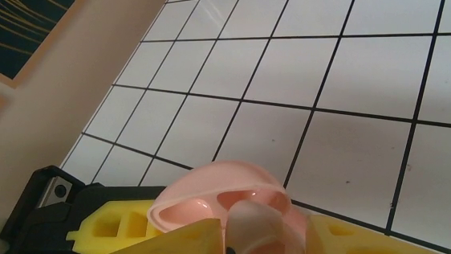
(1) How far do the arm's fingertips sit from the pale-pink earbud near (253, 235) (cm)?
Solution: 0.5 centimetres from the fingertips.
